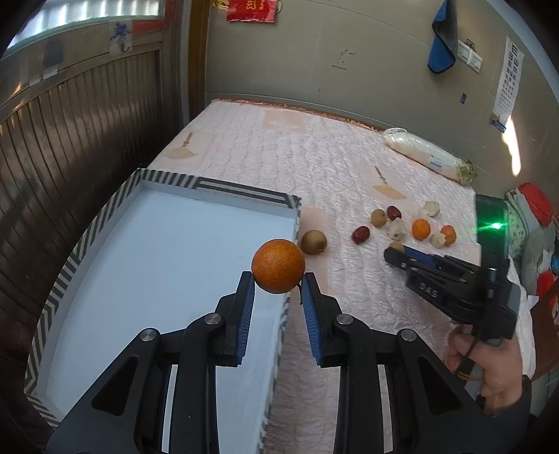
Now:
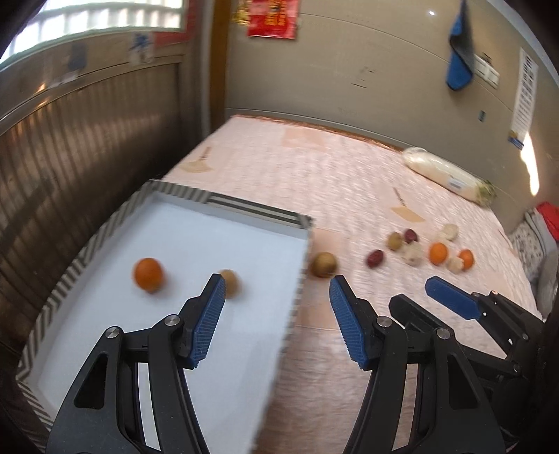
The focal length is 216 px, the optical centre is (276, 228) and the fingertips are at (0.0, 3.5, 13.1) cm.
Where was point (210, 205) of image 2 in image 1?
[199, 190]
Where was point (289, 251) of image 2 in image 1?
[278, 230]
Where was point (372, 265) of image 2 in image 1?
[358, 241]
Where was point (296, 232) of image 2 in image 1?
[285, 212]
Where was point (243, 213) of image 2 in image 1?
[232, 196]
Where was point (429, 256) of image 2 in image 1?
[413, 232]
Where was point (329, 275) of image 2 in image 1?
[318, 252]
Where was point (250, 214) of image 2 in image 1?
[239, 197]
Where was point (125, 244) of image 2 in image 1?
[116, 235]
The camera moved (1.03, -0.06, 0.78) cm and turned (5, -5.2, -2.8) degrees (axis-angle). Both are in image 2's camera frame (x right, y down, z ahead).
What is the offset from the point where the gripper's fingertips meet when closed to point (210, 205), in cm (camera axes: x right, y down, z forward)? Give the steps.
Same point in image 1: (199, 190)
Lens distortion: too large to triangulate
Depth ≈ 25.9 cm
Right of the camera ≈ -8.2 cm
Down from the camera ≈ -2.8 cm
From the fingertips = (right, down, depth) − fingertips = (-8.2, -2.8, 25.9) − (0.0, 3.5, 13.1) = (-8.2, -6.3, 12.8) cm
Between the fingers? no
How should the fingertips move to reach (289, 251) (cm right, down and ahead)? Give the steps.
Same point in image 1: (278, 230)
Lens distortion: small
Corrected for the turn = (278, 230) rotated by (-5, 5.2, 2.8) degrees = (297, 250)
Disparity in x = 297 − 289 = 8 px, too small to triangulate
Depth ≈ 24.1 cm
Right of the camera = (x − centre x) × depth / focal length = (289 − 276) × 24.1 / 216 = 1.5 cm
Down from the camera = (y − centre y) × depth / focal length = (251 − 228) × 24.1 / 216 = 2.6 cm
From the fingertips = (right, down, depth) − fingertips = (1.5, 2.6, 24.1) − (0.0, 3.5, 13.1) = (1.5, -0.9, 11.0) cm
Between the fingers? no
